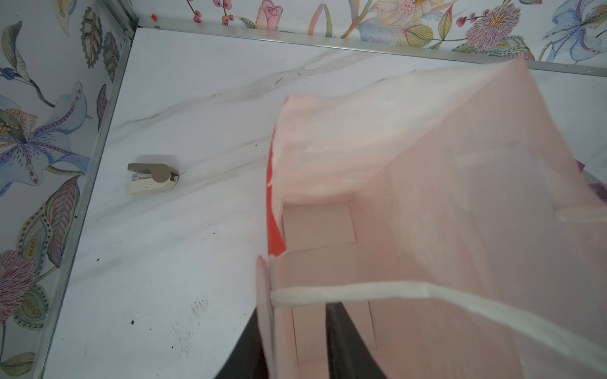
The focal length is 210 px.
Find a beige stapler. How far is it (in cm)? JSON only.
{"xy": [154, 178], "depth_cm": 30.6}
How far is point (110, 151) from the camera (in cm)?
33.6
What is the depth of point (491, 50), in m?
0.472
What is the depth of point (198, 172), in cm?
34.0
